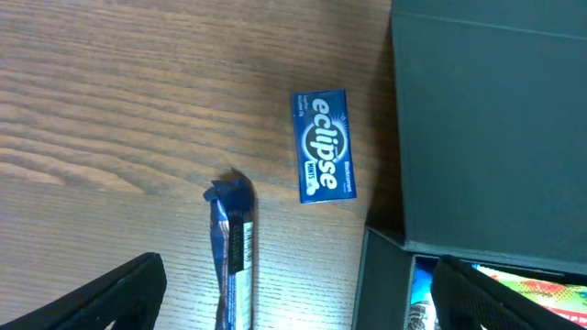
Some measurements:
Query: Pushing the small blue packet at (318, 106) away from the Oreo packet at (229, 196): left or right, camera view?
Result: right
Query: Which side edge of the image does the Oreo packet at (229, 196) manage to be nearer to than the small blue packet at (318, 106), left or right?
Result: left
